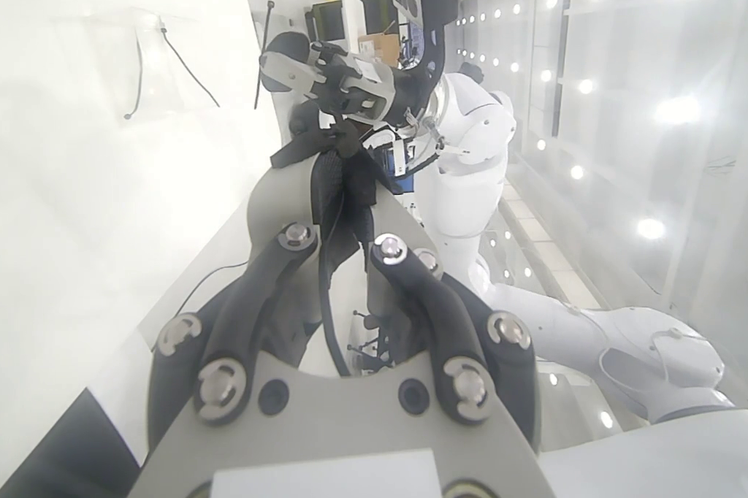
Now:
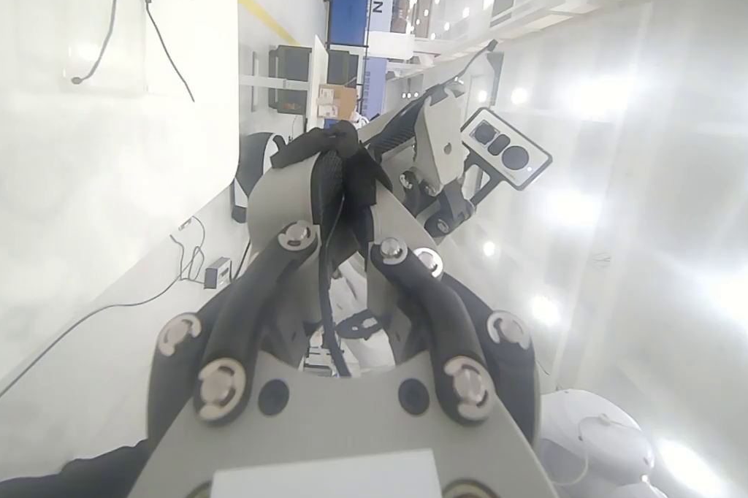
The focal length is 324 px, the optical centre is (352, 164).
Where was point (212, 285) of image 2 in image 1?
hidden
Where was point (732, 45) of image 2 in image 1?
out of view
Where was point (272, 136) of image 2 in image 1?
hidden
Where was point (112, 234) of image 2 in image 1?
[185, 222]
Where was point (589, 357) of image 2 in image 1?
[709, 273]
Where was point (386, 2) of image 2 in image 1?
out of view
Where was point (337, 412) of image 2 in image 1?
on the gripper
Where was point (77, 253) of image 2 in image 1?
[163, 240]
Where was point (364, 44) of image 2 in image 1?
out of view
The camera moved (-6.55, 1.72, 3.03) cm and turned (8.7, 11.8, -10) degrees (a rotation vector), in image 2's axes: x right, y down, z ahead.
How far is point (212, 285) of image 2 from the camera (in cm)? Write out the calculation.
In image 1: hidden, so can't triangulate
Depth: about 214.5 cm
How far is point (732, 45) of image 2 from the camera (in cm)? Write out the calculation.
In image 1: out of view, so can't triangulate
Depth: about 306.8 cm
